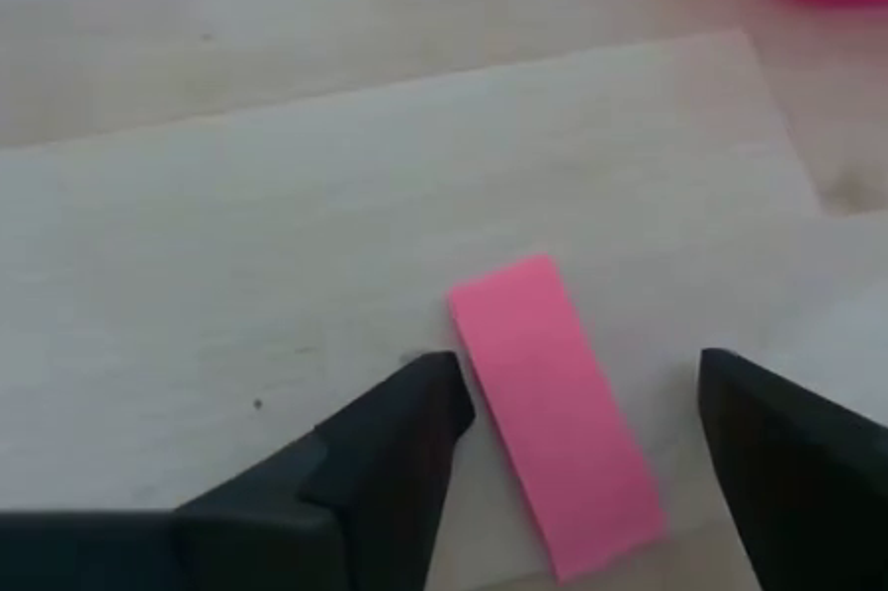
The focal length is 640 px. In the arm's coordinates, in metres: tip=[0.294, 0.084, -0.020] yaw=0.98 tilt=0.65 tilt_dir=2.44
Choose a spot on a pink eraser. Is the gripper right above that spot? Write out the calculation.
Pink eraser: pixel (584, 473)
Where the gripper would land: (580, 380)
Offset right in the picture ≈ -0.002 m
Offset up in the picture ≈ -0.016 m
Picture right, in the arm's axes = (cos(yaw), sin(yaw)) = (cos(0.98), sin(0.98)) = (0.557, 0.830)
Picture up, in the arm's axes = (-sin(yaw), cos(yaw)) = (-0.830, 0.557)
Move = offset right * picture right + offset up * picture up = -0.002 * (0.557, 0.830) + (-0.016) * (-0.830, 0.557) = (0.012, -0.011) m
Target = tip + move = (0.294, 0.084) + (0.012, -0.011) = (0.306, 0.073) m
Length of the move = sqrt(0.012^2 + (-0.011)^2) = 0.016 m
Lined up (within 0.02 m)? 0.016 < 0.02, so yes
